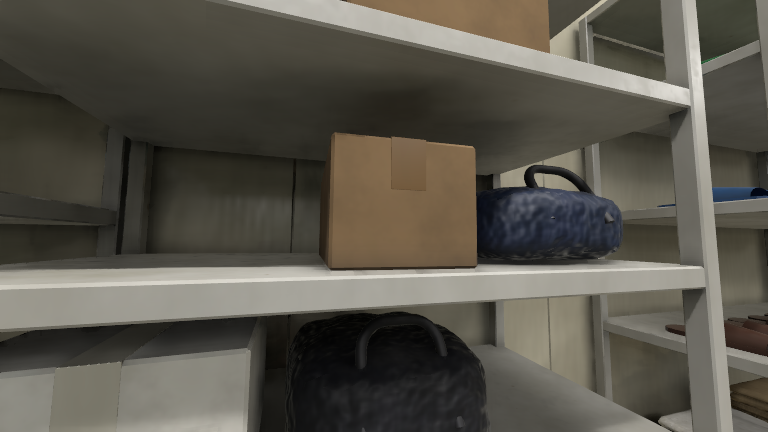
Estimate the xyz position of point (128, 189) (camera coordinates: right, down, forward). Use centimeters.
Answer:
(-59.1, -6.1, 67.1)

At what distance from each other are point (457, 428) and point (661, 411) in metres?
1.438

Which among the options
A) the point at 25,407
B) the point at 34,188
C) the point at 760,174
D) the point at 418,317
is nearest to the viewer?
the point at 25,407

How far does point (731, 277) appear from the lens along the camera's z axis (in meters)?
1.410

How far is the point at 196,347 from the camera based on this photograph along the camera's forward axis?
31.2 centimetres

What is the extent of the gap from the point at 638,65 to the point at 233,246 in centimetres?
183.2

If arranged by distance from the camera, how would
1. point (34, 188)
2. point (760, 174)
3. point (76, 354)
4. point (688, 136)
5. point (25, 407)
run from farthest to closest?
point (760, 174) → point (34, 188) → point (688, 136) → point (76, 354) → point (25, 407)

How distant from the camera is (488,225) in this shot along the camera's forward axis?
0.473 meters

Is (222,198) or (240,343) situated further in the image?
(222,198)

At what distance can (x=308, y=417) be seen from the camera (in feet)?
1.150

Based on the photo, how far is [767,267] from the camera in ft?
4.946

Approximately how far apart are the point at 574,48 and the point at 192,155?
58.29 inches

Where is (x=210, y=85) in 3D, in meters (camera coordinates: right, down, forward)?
(-0.259, -0.195, 0.433)

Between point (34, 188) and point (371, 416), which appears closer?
point (371, 416)

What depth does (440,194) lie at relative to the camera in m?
0.385

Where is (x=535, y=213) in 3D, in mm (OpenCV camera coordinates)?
(234, -4, 448)

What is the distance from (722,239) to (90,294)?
2224mm

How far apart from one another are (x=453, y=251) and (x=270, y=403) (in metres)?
0.517

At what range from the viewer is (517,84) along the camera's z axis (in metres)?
0.422

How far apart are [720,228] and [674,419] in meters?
1.031

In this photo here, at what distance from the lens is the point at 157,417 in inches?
10.99

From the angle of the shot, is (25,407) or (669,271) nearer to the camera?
(25,407)

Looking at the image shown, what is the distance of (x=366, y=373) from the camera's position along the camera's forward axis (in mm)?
370
